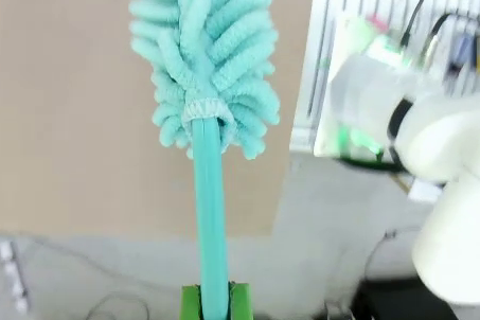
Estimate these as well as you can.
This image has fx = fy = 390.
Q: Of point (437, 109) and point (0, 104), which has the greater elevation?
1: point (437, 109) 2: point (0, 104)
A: 1
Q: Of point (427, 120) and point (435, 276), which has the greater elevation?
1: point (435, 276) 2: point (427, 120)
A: 1
